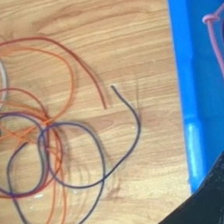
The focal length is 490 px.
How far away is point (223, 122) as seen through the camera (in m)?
0.323

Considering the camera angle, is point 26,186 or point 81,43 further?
point 26,186

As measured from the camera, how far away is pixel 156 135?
0.423 m

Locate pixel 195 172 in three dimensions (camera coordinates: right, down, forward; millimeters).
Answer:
(49, 36, 288)

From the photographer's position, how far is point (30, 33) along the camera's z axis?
1.558ft

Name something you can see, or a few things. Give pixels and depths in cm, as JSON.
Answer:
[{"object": "blue bin", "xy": [178, 28], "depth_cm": 29.0}]

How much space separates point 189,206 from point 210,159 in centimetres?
19.9

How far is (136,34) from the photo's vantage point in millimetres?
426

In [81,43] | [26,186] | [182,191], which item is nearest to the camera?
[182,191]

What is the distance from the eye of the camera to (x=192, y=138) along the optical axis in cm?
28.8

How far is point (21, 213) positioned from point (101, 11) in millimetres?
202

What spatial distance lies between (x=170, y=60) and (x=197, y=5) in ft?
0.367

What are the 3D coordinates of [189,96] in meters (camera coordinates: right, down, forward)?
(0.045, -0.009, 0.288)

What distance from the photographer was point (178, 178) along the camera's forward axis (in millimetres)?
416

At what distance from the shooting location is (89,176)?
1.496 feet

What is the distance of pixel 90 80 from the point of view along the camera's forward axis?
449mm

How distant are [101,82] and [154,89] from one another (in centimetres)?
5.0
